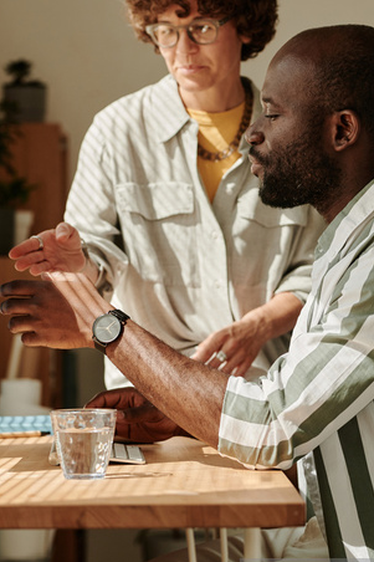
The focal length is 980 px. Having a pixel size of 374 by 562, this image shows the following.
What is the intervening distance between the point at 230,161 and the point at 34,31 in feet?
5.35

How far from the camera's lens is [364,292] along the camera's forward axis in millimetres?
1225

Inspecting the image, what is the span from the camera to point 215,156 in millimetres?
2429

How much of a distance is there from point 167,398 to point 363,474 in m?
0.27

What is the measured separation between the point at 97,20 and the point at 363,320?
280cm

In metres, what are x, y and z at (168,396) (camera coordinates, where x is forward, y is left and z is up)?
(1.30, 0.02, -0.15)

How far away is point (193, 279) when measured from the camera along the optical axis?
2.36m

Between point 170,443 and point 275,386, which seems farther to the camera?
point 170,443

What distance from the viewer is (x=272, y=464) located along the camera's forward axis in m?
1.24

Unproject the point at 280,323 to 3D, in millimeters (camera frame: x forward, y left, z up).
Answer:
(2195, -208, -95)

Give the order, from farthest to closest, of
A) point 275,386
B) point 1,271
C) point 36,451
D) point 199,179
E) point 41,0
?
point 41,0 > point 1,271 > point 199,179 > point 36,451 > point 275,386

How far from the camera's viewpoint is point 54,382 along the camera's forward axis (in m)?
3.31

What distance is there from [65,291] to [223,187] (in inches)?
39.2

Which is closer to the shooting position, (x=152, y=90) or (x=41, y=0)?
(x=152, y=90)

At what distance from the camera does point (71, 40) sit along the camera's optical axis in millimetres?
3751

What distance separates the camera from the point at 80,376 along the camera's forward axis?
3.54m

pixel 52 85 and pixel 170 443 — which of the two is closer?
pixel 170 443

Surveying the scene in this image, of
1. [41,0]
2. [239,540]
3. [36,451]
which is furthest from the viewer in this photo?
[41,0]

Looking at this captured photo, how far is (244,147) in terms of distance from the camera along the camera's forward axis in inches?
93.8

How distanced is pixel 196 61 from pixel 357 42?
3.10 ft

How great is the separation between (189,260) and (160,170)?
0.78 feet

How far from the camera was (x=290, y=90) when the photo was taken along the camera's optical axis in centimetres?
146

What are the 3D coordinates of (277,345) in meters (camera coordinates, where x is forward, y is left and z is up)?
(2.33, -0.21, -0.15)
